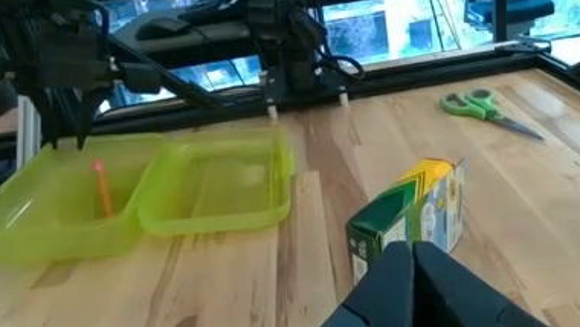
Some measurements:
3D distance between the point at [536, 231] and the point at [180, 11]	105.5cm
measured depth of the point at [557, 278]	32.0cm
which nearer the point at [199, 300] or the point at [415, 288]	The point at [415, 288]
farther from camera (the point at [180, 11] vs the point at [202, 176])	The point at [180, 11]
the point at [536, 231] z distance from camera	37.1cm
